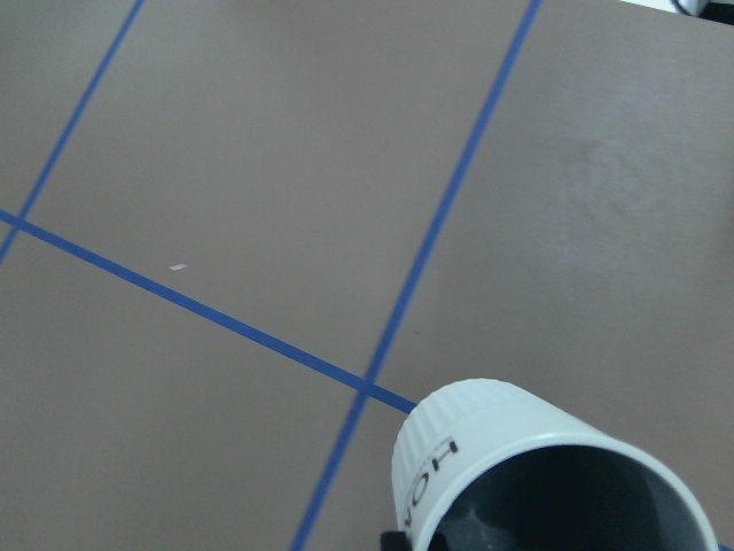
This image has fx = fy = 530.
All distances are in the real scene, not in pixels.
> How far would I have to move to get from the point at column 349, row 281 to the point at column 627, row 59 in a straight line? Roughly is fine.
My estimate is 30cm.
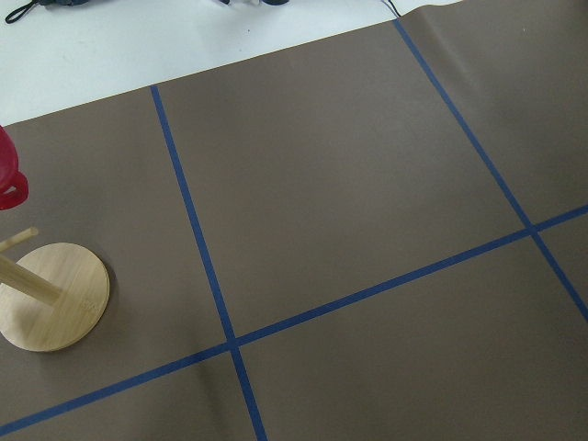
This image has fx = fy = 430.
> How far would I have to move to get from the point at column 367, row 171 to the point at column 50, row 116 in a straight line? Roughly is fine.
My estimate is 46cm.
